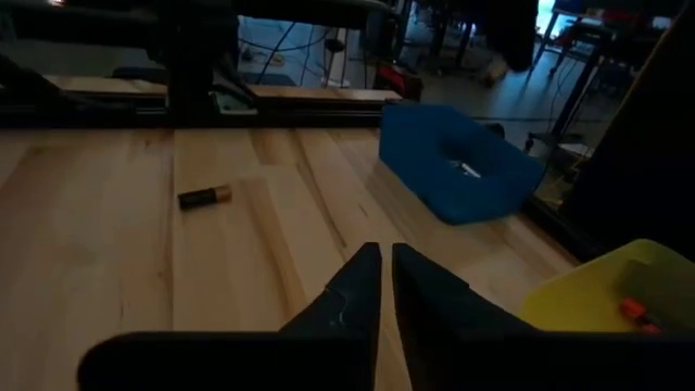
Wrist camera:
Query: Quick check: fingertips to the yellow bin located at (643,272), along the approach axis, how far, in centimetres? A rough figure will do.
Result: 17 centimetres
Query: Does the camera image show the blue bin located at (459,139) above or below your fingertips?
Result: above
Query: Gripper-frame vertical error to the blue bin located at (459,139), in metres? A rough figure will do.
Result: down: 0.04 metres
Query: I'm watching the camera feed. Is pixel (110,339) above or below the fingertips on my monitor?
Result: below
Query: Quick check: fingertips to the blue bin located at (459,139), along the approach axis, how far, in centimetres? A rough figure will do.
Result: 40 centimetres
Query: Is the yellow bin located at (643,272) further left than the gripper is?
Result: no
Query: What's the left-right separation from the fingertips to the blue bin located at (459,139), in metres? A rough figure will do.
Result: right: 0.14 metres
